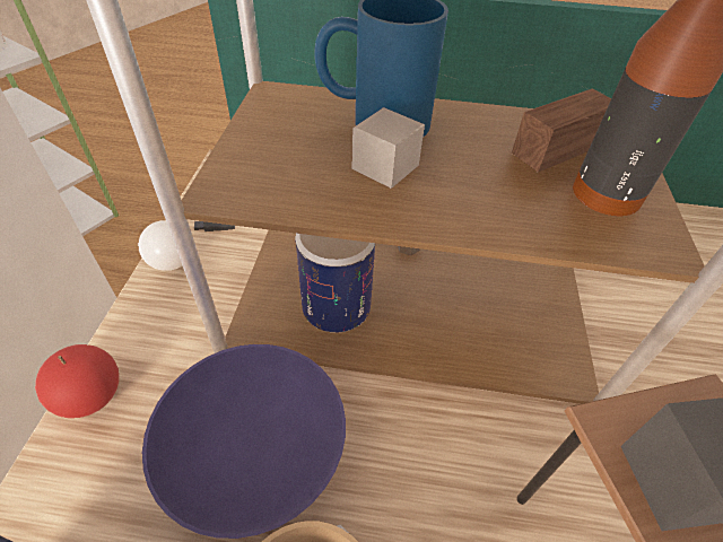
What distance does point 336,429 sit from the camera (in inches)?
15.80

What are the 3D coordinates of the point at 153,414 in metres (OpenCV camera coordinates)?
(-0.169, 0.117, 0.390)

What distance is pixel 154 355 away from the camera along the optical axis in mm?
482

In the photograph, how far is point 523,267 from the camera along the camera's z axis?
571 mm

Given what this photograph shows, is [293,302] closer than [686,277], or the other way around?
[686,277]

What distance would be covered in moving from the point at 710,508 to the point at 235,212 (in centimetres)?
32.1

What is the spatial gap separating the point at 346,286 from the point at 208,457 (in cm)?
19.0

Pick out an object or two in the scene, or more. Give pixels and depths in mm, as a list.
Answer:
- bowl [243, 440]: 423 mm
- block [559, 129]: 368 mm
- mug [390, 57]: 360 mm
- ball [159, 247]: 517 mm

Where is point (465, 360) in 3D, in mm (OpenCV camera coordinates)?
(105, 90, 482)

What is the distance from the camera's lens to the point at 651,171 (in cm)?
33.1

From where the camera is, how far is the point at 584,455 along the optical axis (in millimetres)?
428

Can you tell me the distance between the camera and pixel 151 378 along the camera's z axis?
18.29 inches

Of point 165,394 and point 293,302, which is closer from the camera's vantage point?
point 165,394

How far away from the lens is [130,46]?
0.852 feet

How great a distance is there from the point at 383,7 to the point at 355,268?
21.7cm

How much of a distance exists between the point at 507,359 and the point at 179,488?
12.63 inches

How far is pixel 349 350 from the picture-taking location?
48.6cm

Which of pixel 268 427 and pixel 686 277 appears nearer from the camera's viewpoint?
pixel 686 277
